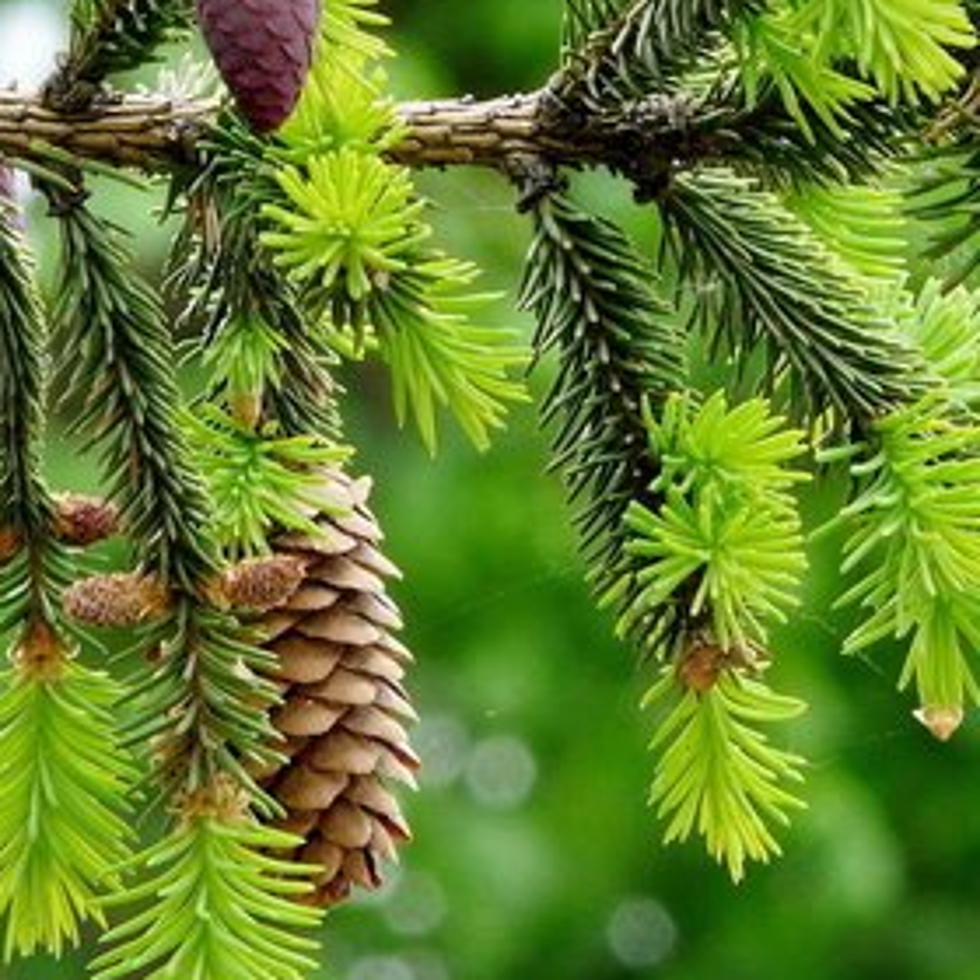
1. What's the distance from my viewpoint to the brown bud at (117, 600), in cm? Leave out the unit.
81.1
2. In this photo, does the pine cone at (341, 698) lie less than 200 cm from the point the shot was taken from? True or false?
True
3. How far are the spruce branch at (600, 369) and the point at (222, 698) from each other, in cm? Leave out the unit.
9.2
